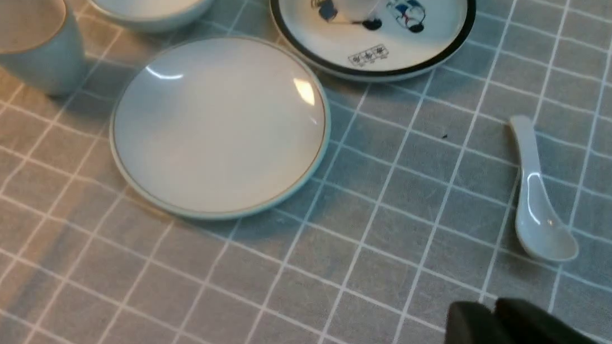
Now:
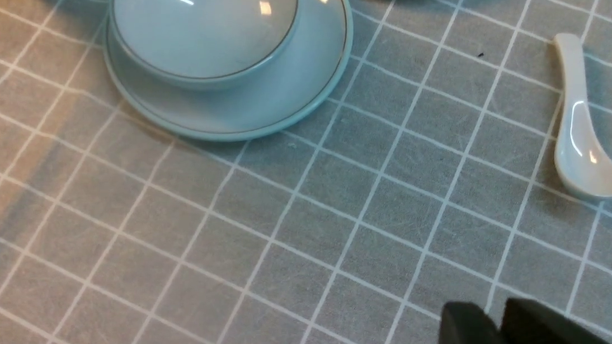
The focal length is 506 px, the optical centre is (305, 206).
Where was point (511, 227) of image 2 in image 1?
[480, 290]
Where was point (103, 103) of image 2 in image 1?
[109, 189]
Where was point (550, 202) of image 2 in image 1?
[515, 265]
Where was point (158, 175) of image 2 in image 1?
[158, 252]
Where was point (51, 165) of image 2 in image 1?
[61, 246]
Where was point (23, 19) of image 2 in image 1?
[36, 116]
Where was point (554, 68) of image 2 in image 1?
[511, 146]
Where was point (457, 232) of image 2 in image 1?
[432, 295]
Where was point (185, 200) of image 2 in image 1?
[183, 274]
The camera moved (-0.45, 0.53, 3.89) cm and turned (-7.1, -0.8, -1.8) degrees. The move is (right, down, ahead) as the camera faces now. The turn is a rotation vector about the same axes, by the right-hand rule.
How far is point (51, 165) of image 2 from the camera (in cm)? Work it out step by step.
Match in image 1: (61, 246)
Lens distortion: small
Without the rotation = (61, 246) rotated by (7.1, 0.8, 1.8) degrees = (70, 176)
Parallax in x = 70 - 51 = 19 px
Pixels from centre = 70 - 305 = -235 px
Depth = (focal length · move right - pixels from centre · move ahead) / parallax = (506 · (-0.45) - (-235) · 3.89) / 19 = (-227.7 - (-914.15)) / 19 = 686.45 / 19 = 36.1 cm
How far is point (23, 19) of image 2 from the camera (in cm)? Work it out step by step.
Match in image 1: (36, 116)
Lens distortion: small
Without the rotation = (36, 116) rotated by (7.1, 0.8, 1.8) degrees = (41, 42)
Parallax in y = 42 - 19 = 23 px
Pixels from centre = 42 - 206 = -164 px
Depth = (focal length · move down - pixels from centre · move ahead) / parallax = (506 · 0.53 - (-164) · 3.89) / 23 = (268.18 - (-637.96)) / 23 = 906.14 / 23 = 39.4 cm
